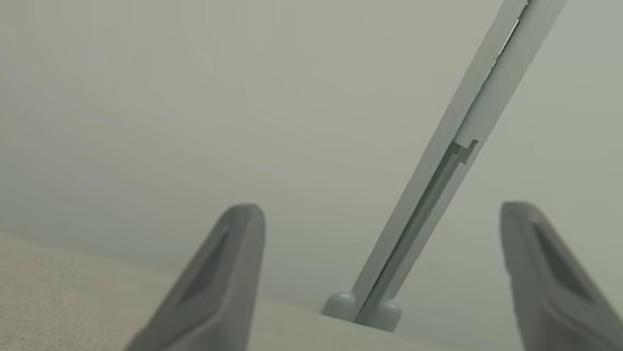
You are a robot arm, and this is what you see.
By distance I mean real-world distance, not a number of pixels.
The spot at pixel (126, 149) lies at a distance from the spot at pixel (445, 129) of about 0.377 m.
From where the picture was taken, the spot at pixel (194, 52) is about 0.660 m away.
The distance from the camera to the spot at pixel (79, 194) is 0.702 m.
